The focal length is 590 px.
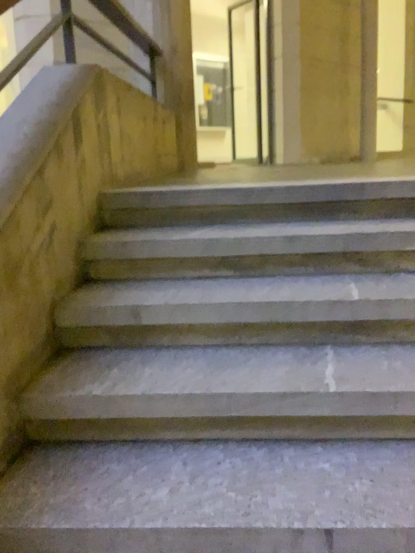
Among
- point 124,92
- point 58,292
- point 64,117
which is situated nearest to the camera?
point 58,292

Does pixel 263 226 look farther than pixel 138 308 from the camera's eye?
Yes

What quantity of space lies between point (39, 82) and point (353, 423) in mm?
1747

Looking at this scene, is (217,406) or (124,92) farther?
(124,92)

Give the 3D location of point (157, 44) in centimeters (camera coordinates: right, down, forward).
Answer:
(-40, -185, 467)

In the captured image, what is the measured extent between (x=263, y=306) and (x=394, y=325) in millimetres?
420

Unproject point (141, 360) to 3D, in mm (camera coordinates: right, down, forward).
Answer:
(-195, 246, 1723)

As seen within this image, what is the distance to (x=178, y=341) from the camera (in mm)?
1834

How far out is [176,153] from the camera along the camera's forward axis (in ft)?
14.8

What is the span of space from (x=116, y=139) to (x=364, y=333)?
4.93ft

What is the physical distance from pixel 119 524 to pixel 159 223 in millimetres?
1265

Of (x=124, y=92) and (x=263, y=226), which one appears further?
(x=124, y=92)

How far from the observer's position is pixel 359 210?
7.54ft

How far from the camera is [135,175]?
3.09 m

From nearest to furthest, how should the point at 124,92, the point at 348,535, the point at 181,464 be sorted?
the point at 348,535, the point at 181,464, the point at 124,92

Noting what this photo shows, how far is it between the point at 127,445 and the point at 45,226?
707mm

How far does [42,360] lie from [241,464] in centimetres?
67

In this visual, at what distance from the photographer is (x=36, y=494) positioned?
4.36ft

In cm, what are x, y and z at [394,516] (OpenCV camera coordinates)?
(38, 49, 119)

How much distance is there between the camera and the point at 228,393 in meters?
1.49

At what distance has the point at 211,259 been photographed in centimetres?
206

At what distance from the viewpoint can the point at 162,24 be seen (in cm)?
471

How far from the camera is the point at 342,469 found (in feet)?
4.46
